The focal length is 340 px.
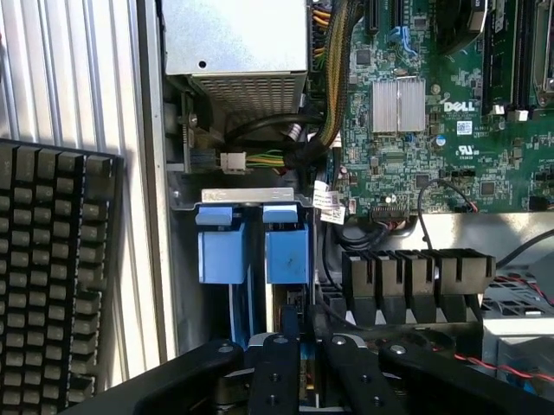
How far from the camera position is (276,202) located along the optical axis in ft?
0.545

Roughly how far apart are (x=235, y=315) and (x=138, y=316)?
19.0cm

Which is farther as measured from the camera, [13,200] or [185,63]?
[13,200]

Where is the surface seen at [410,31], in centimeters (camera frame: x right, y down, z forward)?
(11.4, -15.3, 28.6)

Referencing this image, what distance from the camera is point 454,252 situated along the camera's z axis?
247mm

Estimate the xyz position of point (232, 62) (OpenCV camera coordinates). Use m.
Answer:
(-0.019, -0.066, 0.149)

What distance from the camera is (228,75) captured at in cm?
15.1

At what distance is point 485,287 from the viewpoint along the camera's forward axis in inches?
9.13

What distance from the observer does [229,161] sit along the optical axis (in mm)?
217

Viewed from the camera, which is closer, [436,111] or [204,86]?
[204,86]

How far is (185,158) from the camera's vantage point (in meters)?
0.173

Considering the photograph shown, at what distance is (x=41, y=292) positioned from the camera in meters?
0.302

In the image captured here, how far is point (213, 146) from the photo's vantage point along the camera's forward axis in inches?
8.28

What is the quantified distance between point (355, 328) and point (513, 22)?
25.8 centimetres

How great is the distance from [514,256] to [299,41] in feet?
0.827

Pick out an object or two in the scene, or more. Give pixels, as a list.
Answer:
- disk (303, 381)

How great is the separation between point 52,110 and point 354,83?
0.921 ft

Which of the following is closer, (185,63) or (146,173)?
(185,63)
